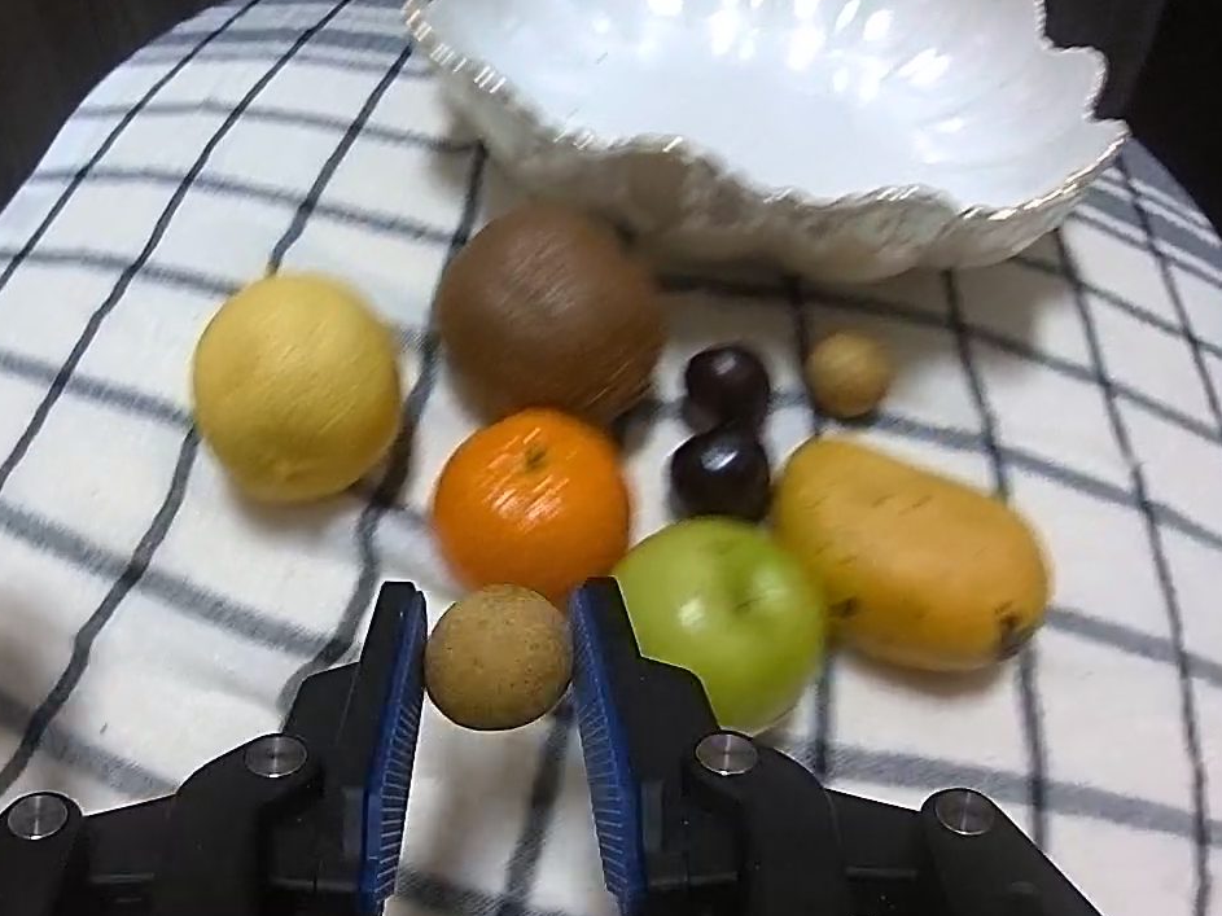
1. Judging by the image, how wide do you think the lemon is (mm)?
51 mm.
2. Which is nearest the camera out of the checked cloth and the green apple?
The green apple.
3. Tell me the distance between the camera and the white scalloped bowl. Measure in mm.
342 mm.
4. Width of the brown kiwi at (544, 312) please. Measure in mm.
54 mm.
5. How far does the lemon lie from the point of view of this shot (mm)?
178 mm.
